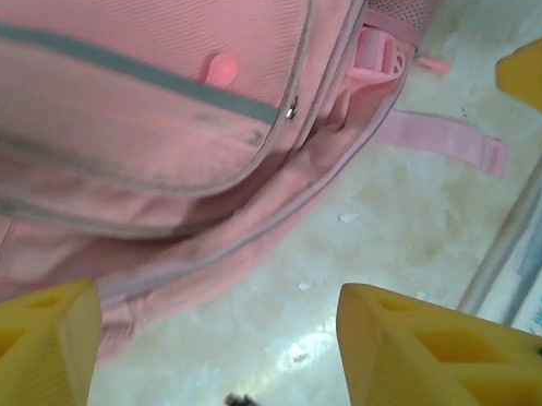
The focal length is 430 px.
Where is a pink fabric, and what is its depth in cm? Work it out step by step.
Position in the image: (456, 139)
Edges: (440, 153), (450, 120)
Apparent span = √((450 - 440)² + (153 - 120)²) = 34 px
Physical span ≈ 2.5 cm
Distance from the camera = focal length × physical span / apparent span = 430 × 2.5 / 34 = 31.6 cm
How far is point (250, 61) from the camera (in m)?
0.22
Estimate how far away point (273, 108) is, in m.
0.21
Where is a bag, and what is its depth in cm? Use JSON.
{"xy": [129, 73], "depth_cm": 20.0}
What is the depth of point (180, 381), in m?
0.25
